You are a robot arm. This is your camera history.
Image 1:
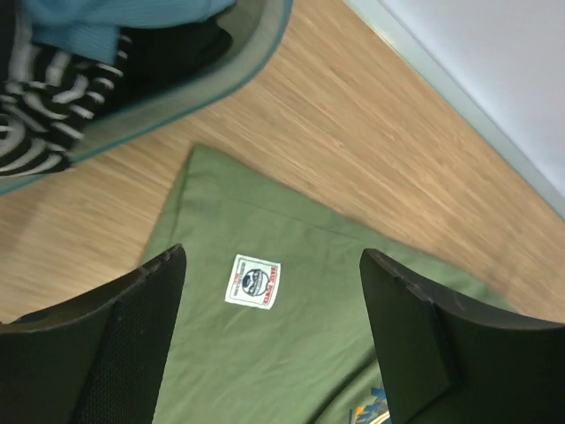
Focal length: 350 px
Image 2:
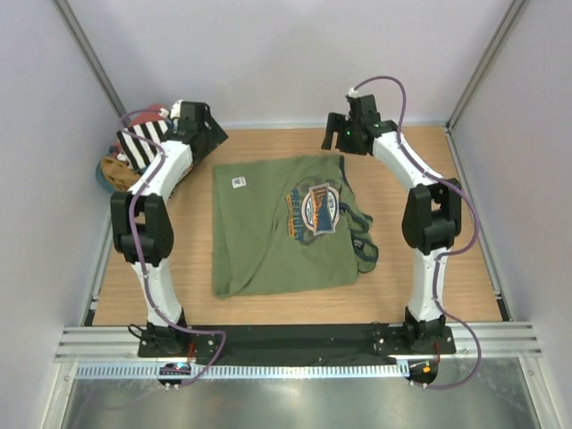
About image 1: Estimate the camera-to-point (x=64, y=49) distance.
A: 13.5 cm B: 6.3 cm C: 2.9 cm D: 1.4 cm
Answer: A
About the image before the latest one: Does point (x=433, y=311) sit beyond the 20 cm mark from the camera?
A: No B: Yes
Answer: A
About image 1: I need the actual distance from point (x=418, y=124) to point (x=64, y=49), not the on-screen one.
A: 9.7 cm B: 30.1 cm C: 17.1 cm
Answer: B
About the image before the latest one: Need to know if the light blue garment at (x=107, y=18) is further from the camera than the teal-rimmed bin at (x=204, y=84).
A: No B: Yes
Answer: A
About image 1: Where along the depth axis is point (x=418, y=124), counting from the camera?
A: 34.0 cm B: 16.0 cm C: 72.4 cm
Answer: A
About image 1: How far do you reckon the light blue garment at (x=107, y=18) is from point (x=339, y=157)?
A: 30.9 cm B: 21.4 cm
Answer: B
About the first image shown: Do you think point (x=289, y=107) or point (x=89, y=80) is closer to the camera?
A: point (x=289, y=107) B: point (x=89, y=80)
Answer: B
